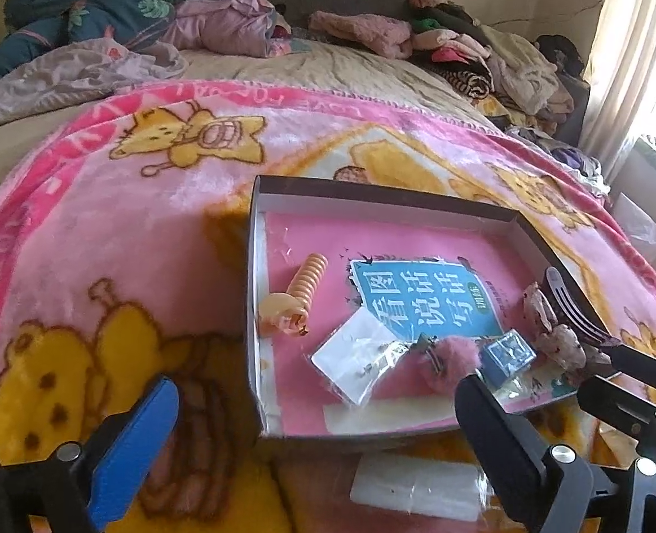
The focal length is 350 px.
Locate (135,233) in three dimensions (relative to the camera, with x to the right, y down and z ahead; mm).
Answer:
(-160, -30, 258)

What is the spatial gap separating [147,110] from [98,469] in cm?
51.9

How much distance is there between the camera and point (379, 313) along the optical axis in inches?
9.78

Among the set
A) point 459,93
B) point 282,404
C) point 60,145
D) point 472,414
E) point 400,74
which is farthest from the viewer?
point 459,93

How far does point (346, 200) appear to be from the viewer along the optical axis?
32.4cm

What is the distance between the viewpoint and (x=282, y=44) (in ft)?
3.41

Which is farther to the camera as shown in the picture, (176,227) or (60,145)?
(60,145)

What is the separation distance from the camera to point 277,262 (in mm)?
270

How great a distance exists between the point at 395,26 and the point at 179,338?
1722mm

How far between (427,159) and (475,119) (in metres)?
0.50

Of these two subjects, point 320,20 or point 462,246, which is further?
point 320,20

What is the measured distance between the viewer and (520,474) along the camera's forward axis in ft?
0.21

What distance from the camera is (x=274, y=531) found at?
0.13 m

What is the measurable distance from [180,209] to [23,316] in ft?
0.55

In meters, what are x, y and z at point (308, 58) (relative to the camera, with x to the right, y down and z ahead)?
(-0.061, -0.719, 1.046)

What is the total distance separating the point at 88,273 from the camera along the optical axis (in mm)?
217

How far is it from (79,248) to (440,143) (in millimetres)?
575

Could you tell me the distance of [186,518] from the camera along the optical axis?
4.96 inches

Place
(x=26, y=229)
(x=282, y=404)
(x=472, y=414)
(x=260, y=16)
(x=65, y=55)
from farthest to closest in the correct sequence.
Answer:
(x=260, y=16) > (x=65, y=55) > (x=26, y=229) > (x=282, y=404) > (x=472, y=414)

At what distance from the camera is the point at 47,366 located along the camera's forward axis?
159 mm

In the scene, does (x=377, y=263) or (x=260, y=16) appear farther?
(x=260, y=16)

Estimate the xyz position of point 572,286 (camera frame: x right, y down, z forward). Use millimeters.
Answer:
(246, 16, 287)

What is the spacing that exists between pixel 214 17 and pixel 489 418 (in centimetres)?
126.1
